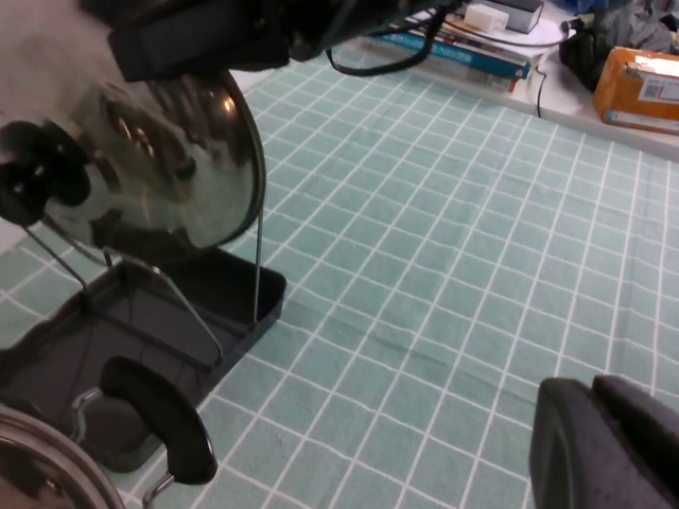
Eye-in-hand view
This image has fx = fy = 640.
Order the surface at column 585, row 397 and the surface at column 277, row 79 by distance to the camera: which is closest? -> The surface at column 585, row 397.
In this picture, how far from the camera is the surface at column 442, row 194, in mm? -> Roughly 728 millimetres from the viewpoint.
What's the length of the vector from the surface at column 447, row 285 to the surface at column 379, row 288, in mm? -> Straight line: 67 millimetres.
